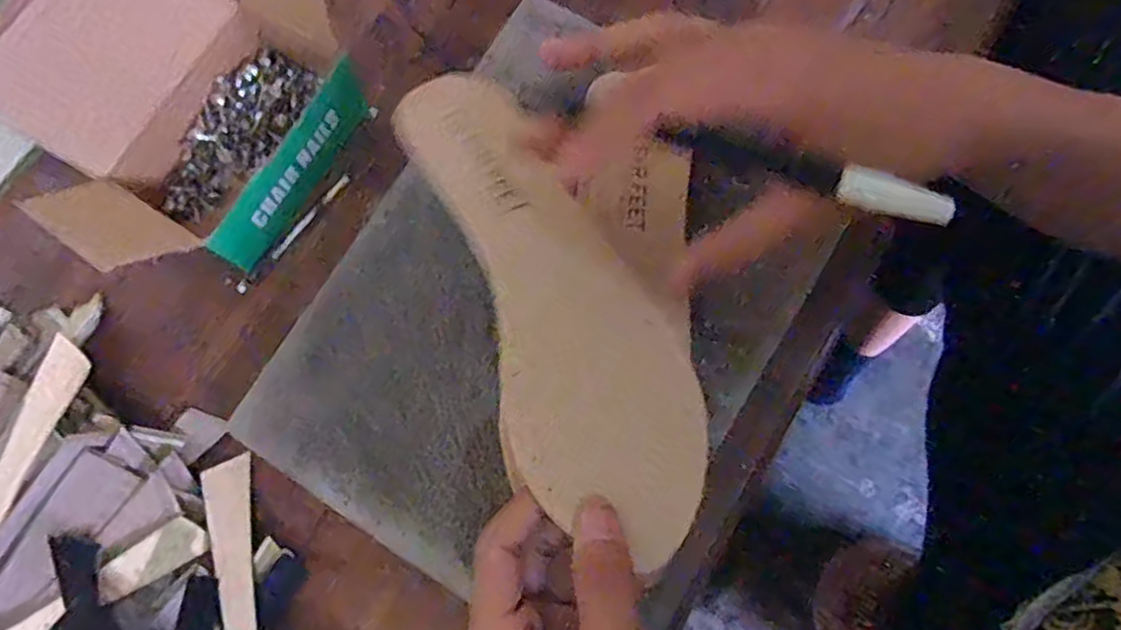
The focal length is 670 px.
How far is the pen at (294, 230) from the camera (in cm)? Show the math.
Edges: (350, 178), (238, 292)
True size across the line of sight ~ 8.8 cm
Size in pixels = sqrt((350 - 238)**2 + (292 - 178)**2) = 160 px
Distance = focal length * true size / size in pixels = 670 * 8.8 / 160 = 36.9 cm
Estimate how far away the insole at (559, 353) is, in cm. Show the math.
Edges: (483, 78), (651, 575)
True size across the line of sight ~ 21.8 cm
Size in pixels = sqrt((651 - 483)**2 + (575 - 78)**2) = 525 px
Distance = focal length * true size / size in pixels = 670 * 21.8 / 525 = 27.8 cm
